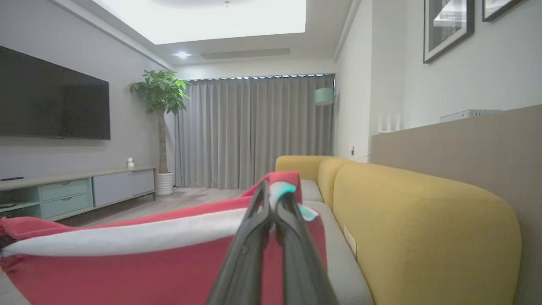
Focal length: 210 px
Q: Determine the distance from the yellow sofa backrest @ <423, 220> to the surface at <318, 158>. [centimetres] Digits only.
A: 240.7
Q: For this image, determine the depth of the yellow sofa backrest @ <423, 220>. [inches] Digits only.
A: 20.2
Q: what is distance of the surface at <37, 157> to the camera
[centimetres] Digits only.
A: 186.7
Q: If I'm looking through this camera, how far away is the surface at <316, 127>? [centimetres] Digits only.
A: 369.5
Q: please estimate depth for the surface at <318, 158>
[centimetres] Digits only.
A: 288.9
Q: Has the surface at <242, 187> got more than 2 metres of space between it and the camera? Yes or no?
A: Yes.
